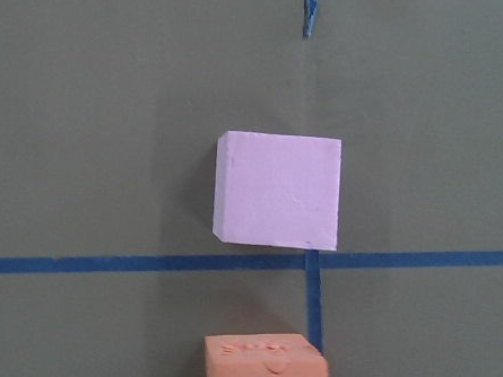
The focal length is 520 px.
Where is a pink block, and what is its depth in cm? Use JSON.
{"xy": [276, 181], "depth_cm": 28.3}
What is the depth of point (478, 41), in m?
0.352
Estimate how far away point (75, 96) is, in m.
0.335
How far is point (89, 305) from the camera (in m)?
0.333
